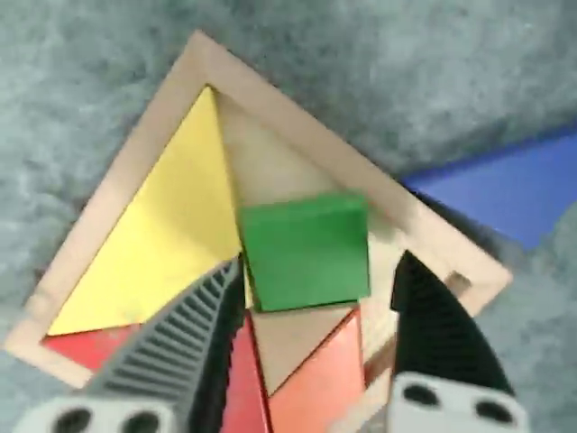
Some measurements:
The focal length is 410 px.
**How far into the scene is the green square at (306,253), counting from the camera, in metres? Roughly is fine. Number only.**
0.12

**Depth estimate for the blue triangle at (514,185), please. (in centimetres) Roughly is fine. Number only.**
11

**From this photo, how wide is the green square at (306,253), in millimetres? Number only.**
35

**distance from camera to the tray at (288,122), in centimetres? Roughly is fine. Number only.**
10

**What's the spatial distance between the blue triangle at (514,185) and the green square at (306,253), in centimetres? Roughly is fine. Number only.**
6

